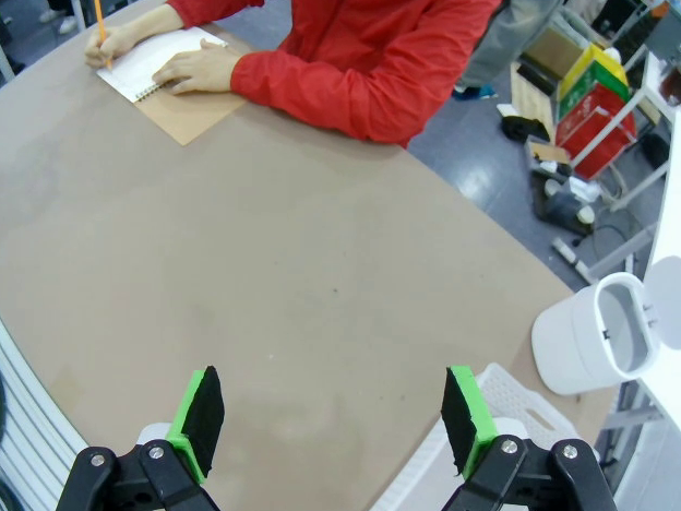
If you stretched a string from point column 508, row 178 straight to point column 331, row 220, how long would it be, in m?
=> 1.609
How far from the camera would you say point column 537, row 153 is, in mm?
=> 1869
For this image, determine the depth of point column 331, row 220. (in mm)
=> 524
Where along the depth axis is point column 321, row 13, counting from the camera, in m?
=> 0.629
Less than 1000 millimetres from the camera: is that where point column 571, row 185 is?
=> No
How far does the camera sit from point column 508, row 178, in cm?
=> 184.5
